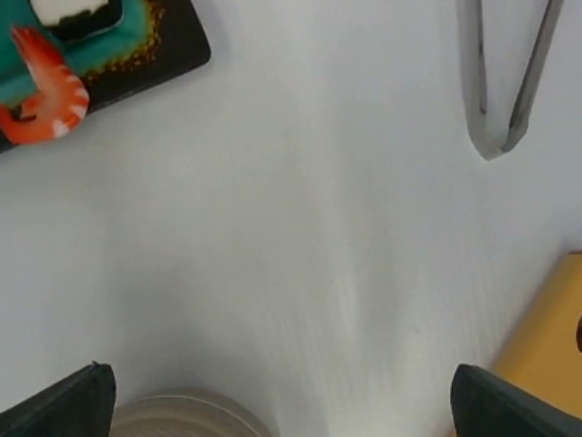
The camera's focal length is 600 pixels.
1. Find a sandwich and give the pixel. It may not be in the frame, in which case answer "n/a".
n/a
